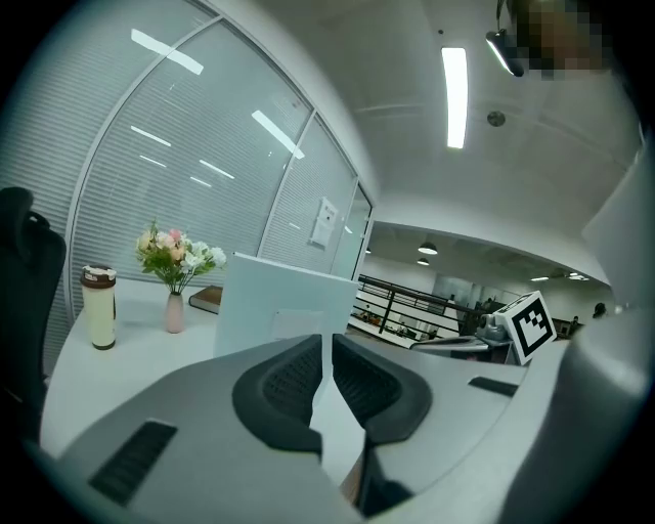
The depth of pixel x=284, y=274 is 0.7 feet.
Checking pixel x=246, y=214 against pixel x=402, y=268, the farther from the camera turns out to be pixel x=402, y=268.
The range from the camera to pixel x=427, y=218 is 8.4 feet.
The distance from the camera to pixel x=367, y=210 is 9.2 feet.
Seen from the camera, of pixel x=376, y=209 and pixel x=204, y=174 the further one is pixel x=376, y=209.
A string stretched from pixel x=367, y=210 to pixel x=427, y=218 would measure 3.7 feet.
Taking depth into account, pixel x=402, y=268 and pixel x=376, y=209 are 10.5 feet apart.
